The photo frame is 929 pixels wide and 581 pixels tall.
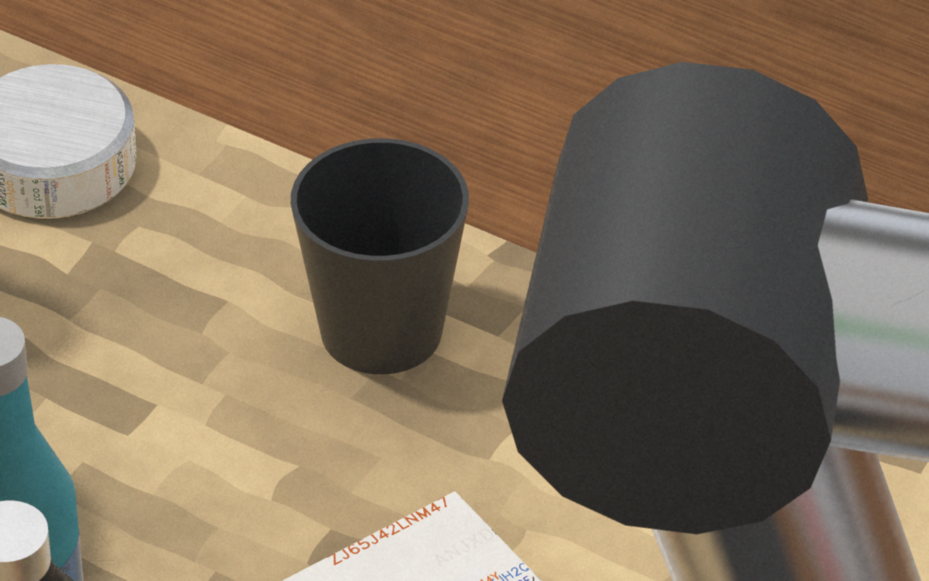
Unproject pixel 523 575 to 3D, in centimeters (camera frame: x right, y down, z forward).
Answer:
(2.7, 12.9, 188.6)

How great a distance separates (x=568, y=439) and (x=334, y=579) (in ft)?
1.670

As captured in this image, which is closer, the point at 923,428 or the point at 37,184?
the point at 923,428

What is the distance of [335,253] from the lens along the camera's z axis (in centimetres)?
193.9

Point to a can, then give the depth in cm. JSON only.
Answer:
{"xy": [62, 141], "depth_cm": 207.2}

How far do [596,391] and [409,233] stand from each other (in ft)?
2.150

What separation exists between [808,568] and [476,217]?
1680 mm

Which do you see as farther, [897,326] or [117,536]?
[117,536]

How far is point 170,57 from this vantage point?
10.643 ft

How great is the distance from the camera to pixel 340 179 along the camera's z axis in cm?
199.9

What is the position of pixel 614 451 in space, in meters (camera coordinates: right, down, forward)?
(0.050, 0.054, 1.390)

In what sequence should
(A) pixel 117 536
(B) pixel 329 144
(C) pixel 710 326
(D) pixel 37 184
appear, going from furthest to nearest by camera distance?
(B) pixel 329 144 > (D) pixel 37 184 > (A) pixel 117 536 > (C) pixel 710 326

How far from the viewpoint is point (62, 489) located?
1748 millimetres

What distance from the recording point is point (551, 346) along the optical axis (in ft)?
4.464

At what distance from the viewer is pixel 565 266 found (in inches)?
54.12

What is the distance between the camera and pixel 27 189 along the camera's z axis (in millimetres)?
2064

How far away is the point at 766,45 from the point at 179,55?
0.458 m

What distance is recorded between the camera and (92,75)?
6.911 feet
